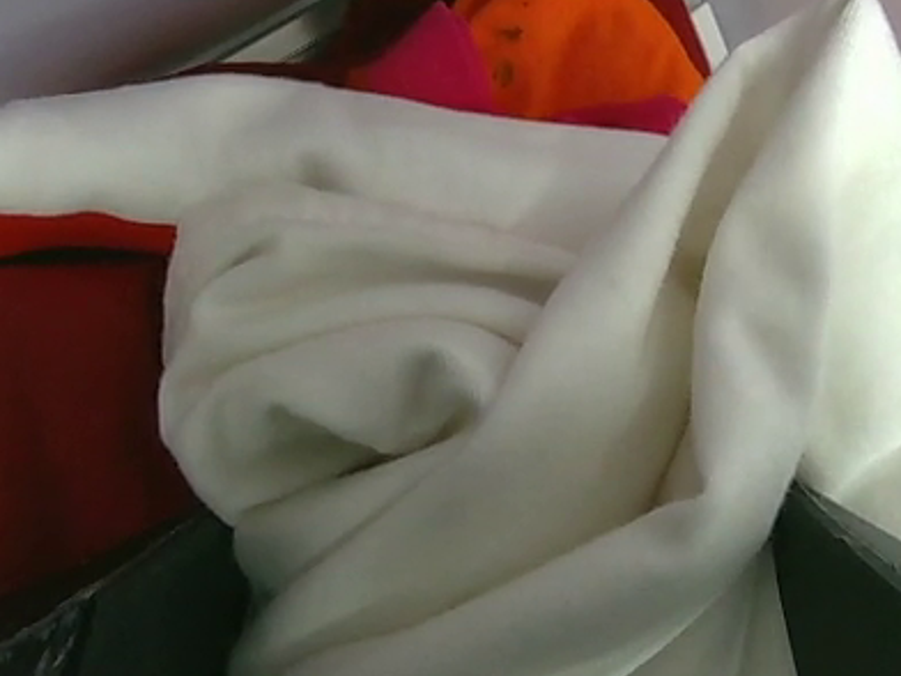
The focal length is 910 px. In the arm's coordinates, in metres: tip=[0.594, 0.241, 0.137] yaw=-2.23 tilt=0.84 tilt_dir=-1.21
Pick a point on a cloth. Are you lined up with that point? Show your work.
Cloth: at (8, 456)
Going straight down, the gripper lands at: (513, 468)
Error right in the picture ~ -0.072 m
Error up in the picture ~ 0.013 m
Picture right, in the arm's axes = (cos(yaw), sin(yaw)) = (cos(-2.23), sin(-2.23)) = (-0.612, -0.790)
Picture up, in the arm's axes = (-sin(yaw), cos(yaw)) = (0.790, -0.612)
Move = error right * picture right + error up * picture up = -0.072 * (-0.612, -0.790) + 0.013 * (0.790, -0.612) = (0.054, 0.049) m
Target = tip + move = (0.594, 0.241) + (0.054, 0.049) = (0.648, 0.290) m
Distance to move = sqrt(0.054**2 + 0.049**2) = 0.073 m
Lined up (within 0.02 m)? 0.073 >= 0.02, so no
